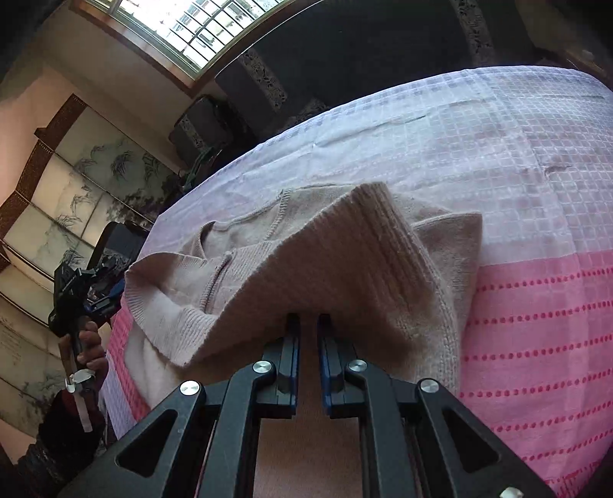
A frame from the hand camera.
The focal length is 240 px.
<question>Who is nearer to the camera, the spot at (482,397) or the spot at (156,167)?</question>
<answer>The spot at (482,397)</answer>
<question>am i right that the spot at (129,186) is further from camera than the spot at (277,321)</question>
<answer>Yes</answer>
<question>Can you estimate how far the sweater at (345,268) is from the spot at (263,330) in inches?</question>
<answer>2.2 inches</answer>
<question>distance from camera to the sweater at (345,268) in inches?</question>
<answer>4.2 inches</answer>
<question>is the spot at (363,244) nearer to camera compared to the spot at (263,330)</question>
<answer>Yes</answer>
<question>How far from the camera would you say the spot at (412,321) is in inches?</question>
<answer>4.2 inches</answer>
